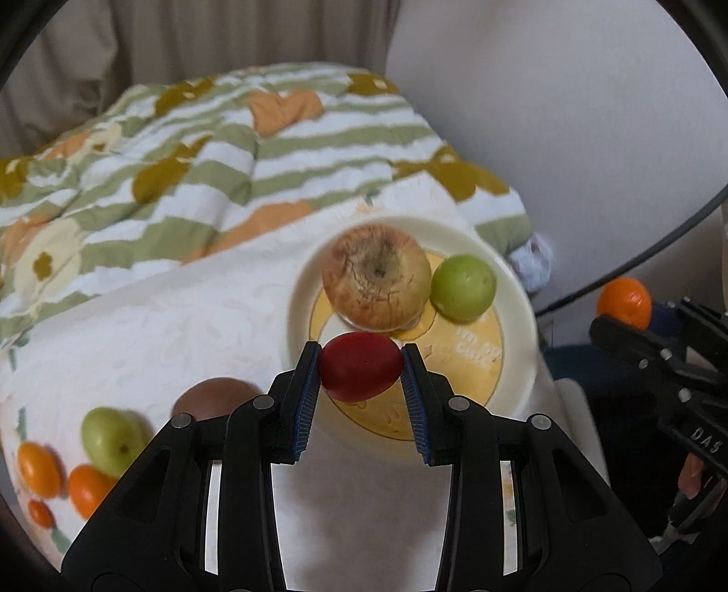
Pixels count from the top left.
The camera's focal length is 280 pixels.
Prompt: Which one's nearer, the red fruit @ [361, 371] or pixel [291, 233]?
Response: red fruit @ [361, 371]

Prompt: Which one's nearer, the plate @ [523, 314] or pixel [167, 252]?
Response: plate @ [523, 314]

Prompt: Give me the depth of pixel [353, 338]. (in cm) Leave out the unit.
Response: 11.2

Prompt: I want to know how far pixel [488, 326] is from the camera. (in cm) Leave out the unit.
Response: 22.5

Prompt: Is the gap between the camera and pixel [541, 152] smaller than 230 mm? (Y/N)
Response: N.

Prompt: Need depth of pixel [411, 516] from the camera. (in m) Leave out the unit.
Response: 0.148

